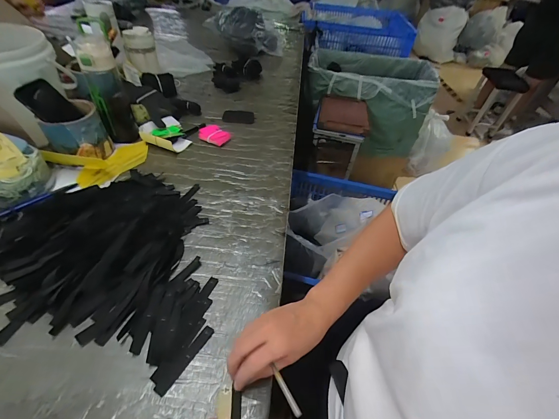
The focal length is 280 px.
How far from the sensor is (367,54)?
5.465 ft

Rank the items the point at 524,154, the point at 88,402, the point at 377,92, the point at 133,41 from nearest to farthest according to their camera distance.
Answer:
the point at 524,154, the point at 88,402, the point at 133,41, the point at 377,92

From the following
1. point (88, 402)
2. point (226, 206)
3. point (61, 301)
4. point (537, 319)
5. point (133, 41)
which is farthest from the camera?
point (133, 41)

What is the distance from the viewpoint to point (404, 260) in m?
0.294

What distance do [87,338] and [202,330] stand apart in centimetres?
14.7

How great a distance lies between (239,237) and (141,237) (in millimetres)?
162

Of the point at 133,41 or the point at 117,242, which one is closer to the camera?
the point at 117,242

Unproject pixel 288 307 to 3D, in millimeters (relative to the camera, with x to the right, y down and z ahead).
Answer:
(11, 129, 363)

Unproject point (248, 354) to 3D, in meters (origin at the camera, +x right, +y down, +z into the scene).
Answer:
(-0.035, 0.167, 0.315)

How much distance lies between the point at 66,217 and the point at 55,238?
1.95 inches

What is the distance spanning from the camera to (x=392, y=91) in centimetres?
141.4

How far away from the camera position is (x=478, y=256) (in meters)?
0.198

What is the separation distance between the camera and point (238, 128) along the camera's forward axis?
75.8 centimetres

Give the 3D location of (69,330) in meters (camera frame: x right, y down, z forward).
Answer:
(-0.279, 0.161, 0.366)

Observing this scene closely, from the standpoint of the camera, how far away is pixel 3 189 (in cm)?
47.8

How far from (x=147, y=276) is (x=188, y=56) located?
96.7 cm

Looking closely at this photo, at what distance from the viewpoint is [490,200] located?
21.5 cm

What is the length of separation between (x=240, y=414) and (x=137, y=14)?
5.637ft

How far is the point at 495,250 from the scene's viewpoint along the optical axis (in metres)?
0.192

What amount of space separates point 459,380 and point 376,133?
1.468 metres

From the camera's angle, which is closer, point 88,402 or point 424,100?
point 88,402

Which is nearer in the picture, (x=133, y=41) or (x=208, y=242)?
(x=208, y=242)

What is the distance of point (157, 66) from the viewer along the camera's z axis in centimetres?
83.1
